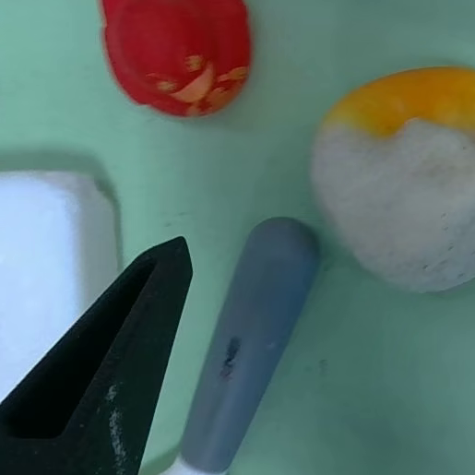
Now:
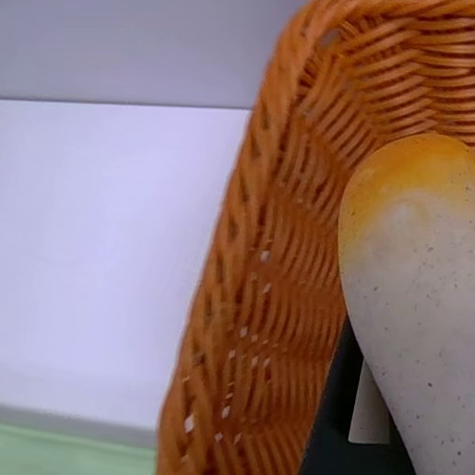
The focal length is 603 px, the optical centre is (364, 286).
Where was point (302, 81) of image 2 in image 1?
out of view
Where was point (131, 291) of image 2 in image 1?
out of view
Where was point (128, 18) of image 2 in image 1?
out of view
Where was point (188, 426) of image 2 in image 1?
out of view
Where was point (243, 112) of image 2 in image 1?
out of view
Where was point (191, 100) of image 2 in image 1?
out of view
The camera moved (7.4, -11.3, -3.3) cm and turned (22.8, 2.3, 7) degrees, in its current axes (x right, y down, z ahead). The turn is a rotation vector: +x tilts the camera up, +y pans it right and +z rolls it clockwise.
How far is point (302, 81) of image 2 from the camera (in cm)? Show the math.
Same point in image 1: out of view, so can't triangulate
Depth by eye: about 19.9 cm
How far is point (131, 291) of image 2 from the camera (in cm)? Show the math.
Same point in image 1: out of view, so can't triangulate
Depth by eye: about 28.8 cm
